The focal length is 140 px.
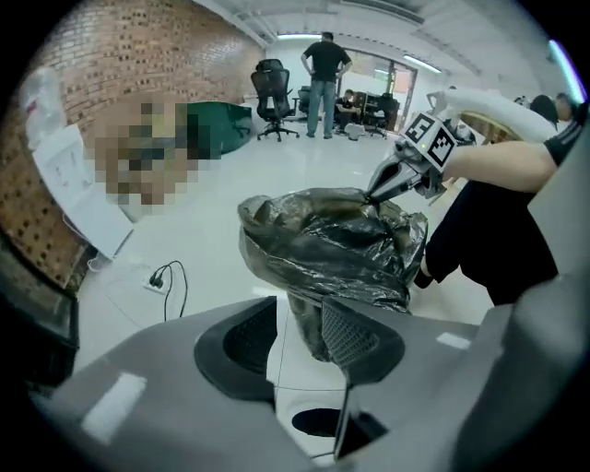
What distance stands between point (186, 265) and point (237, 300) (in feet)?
1.030

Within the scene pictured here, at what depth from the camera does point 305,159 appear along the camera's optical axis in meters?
1.349

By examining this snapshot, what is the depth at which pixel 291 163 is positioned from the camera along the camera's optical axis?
126.9 cm

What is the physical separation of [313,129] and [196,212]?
2214 millimetres

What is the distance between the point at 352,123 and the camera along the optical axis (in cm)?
198.4

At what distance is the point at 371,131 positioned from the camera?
9.098 feet

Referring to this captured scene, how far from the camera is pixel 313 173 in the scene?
113.5 centimetres

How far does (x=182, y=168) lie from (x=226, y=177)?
51.3 centimetres

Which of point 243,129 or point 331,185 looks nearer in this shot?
point 331,185

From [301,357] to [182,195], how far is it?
129.0 centimetres

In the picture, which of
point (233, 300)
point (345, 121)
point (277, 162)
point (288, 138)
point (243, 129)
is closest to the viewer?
point (233, 300)

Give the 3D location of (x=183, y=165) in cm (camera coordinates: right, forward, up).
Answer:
(-109.9, 106.2, 64.4)

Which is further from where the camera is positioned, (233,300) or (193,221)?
(193,221)

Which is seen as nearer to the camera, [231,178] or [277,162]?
[231,178]

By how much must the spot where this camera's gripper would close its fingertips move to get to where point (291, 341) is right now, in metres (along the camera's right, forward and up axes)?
(-0.024, 0.271, -0.303)

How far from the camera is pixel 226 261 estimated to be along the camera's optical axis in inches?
22.43

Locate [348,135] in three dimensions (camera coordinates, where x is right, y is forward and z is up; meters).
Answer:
(0.951, 2.157, 1.742)

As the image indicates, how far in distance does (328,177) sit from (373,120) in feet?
10.648

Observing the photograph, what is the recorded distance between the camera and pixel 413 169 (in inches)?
7.60

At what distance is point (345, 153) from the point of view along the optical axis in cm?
157.8

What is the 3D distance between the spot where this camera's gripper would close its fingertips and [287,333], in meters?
0.406

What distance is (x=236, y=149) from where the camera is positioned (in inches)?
64.11

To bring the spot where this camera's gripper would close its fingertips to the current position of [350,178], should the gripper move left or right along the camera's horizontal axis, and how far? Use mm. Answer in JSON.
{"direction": "right", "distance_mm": 457}

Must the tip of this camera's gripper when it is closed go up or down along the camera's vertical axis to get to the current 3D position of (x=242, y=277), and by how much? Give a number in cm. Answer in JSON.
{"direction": "down", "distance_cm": 13.1}

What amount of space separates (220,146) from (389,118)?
12.369 feet

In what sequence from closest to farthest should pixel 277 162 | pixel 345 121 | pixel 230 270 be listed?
1. pixel 230 270
2. pixel 277 162
3. pixel 345 121

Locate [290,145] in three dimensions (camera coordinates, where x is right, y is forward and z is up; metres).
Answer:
(-0.079, 1.714, 1.174)
